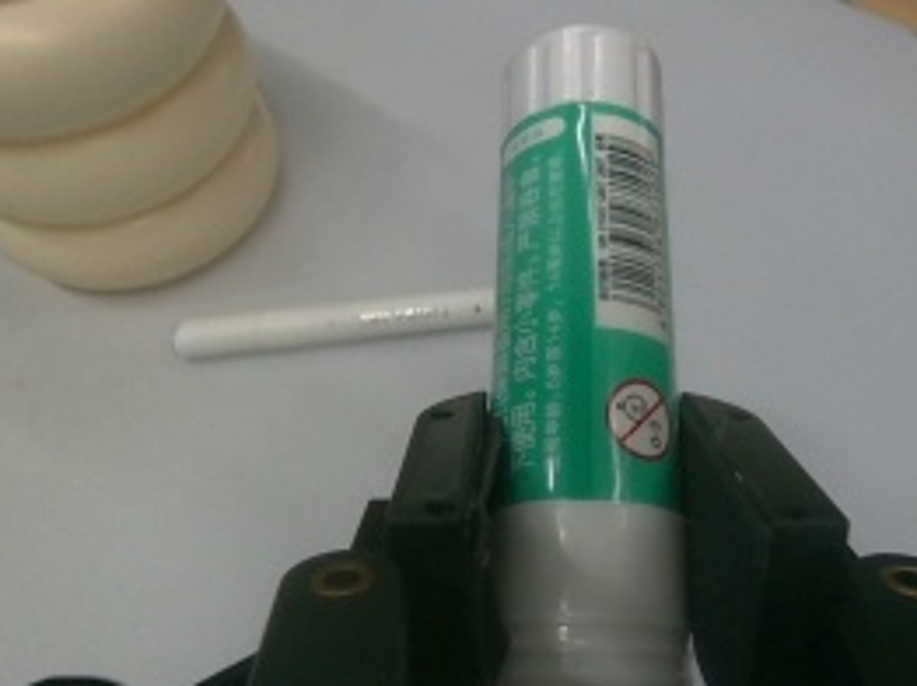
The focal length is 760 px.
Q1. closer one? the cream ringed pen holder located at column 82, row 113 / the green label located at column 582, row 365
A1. the green label

